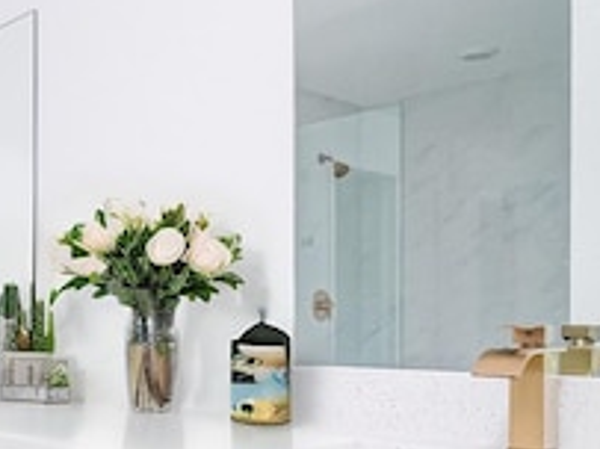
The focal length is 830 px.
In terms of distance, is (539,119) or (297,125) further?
(297,125)

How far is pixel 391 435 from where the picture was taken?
138 cm

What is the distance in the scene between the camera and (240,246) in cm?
164

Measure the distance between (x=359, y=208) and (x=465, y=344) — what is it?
309mm

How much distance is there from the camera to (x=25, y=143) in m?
2.15

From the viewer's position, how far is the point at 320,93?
1.57 m

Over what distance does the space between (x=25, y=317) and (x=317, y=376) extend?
0.94m

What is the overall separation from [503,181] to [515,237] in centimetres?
9

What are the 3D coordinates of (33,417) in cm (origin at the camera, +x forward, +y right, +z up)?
(150, -51, -37)

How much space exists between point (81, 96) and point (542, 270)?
1207mm

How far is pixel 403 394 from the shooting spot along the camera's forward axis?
1.38 meters

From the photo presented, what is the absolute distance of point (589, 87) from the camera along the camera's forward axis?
1.28 metres

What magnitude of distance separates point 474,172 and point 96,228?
0.69 m

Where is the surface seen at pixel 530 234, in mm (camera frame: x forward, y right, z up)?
(1293, 318, -24)

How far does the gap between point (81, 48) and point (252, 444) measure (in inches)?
47.8

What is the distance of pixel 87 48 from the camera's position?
2.02 meters

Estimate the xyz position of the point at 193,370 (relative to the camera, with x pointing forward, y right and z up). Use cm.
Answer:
(170, -23, -31)

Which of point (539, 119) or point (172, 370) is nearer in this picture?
point (539, 119)

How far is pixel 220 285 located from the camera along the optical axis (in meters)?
1.66

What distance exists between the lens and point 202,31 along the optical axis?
5.85ft
